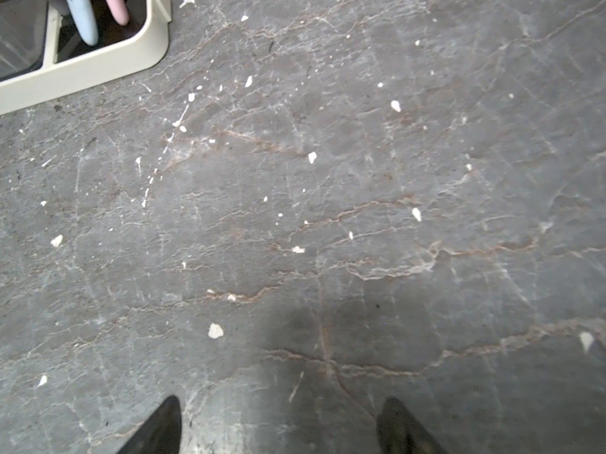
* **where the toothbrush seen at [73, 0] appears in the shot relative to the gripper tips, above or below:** above
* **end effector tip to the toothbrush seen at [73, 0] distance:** 225 millimeters
